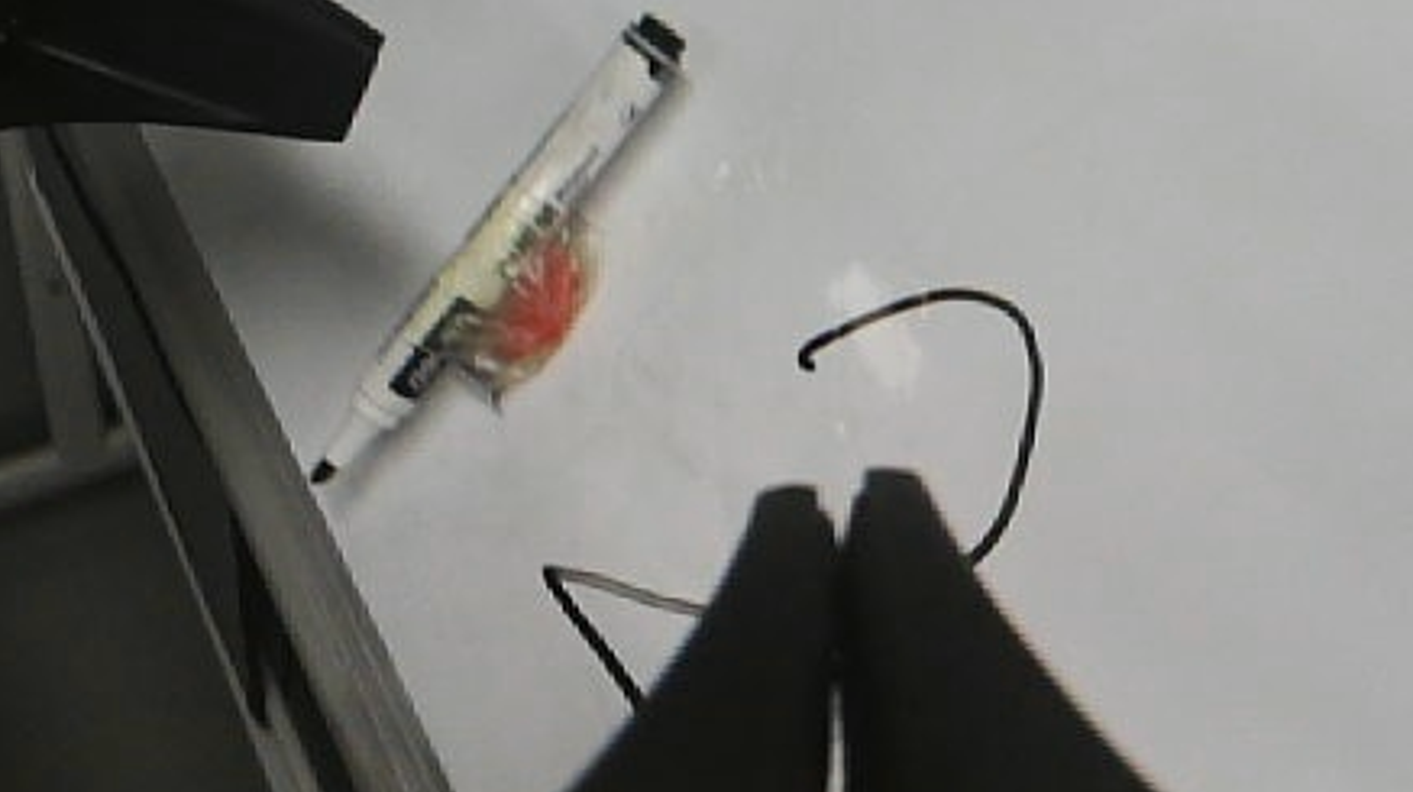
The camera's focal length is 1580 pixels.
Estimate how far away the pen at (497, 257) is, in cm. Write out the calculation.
Physical span ~ 13.7 cm
Edges: (322, 484), (675, 30)
Span in pixels = sqrt((675 - 322)**2 + (484 - 30)**2) = 575 px
Distance from the camera = focal length * physical span / span in pixels = 1580 * 13.7 / 575 = 37.6 cm
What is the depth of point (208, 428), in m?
0.418
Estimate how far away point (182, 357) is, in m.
0.431
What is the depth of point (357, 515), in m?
0.395
